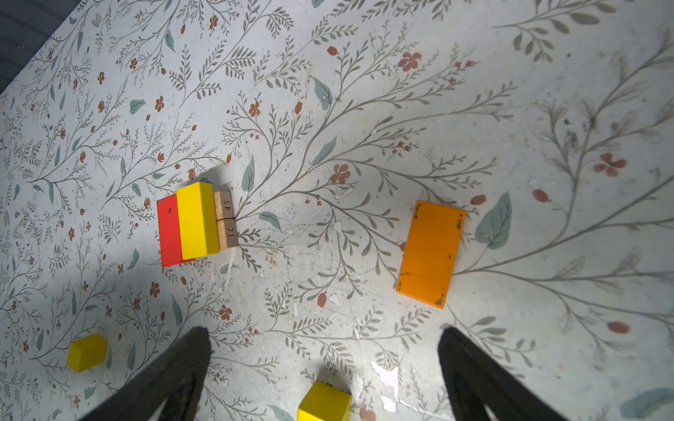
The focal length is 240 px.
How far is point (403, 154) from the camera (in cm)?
16.9
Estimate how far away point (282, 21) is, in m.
0.216
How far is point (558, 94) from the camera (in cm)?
13.7
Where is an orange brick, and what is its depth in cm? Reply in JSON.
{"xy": [430, 253], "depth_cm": 14.6}
